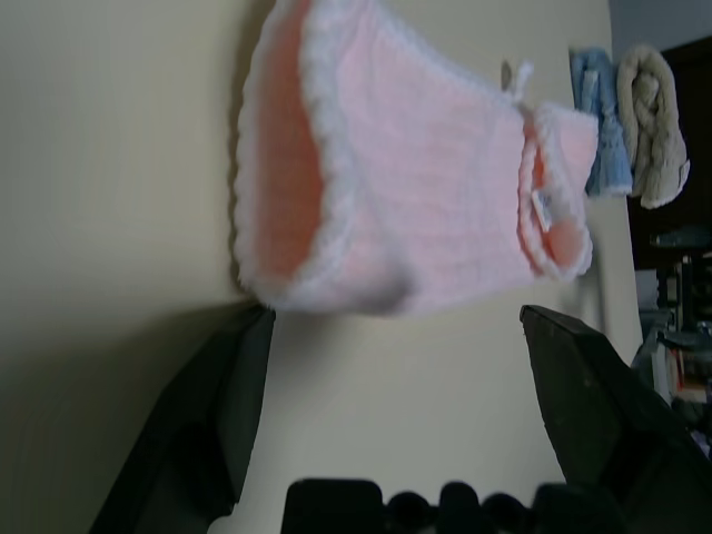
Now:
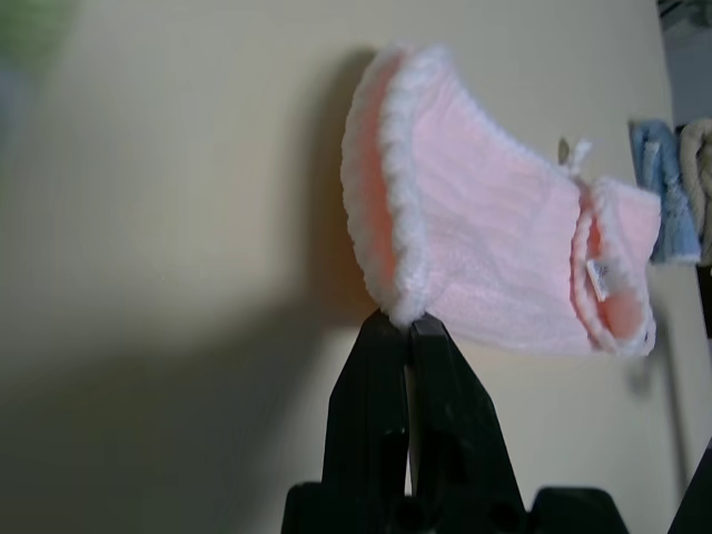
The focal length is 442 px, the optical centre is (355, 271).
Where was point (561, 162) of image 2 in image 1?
[504, 89]
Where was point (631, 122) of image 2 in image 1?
[571, 51]
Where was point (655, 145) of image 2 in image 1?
[594, 74]
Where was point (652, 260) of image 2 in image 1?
[588, 191]
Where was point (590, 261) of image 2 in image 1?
[535, 192]
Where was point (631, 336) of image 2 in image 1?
[573, 263]
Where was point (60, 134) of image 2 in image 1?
out of view
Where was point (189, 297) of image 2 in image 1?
[70, 242]
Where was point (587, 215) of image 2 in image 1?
[532, 144]
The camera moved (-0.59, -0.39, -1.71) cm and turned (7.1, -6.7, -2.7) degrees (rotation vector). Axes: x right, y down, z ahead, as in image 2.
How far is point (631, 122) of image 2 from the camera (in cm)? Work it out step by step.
Match in image 1: (571, 51)
Lens distortion: small
With the camera's turn undone = (571, 51) rotated by (-7.1, 6.7, 2.7) degrees = (635, 115)
Shift in y = 115 - 122 = -7 px, too small to triangulate
Estimated depth ≈ 50.5 cm
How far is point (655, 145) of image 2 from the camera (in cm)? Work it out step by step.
Match in image 1: (594, 74)
Lens distortion: small
With the camera's turn undone = (594, 74) rotated by (-7.1, 6.7, 2.7) degrees = (661, 138)
Shift in y = 138 - 145 = -7 px, too small to triangulate
Estimated depth ≈ 48.3 cm
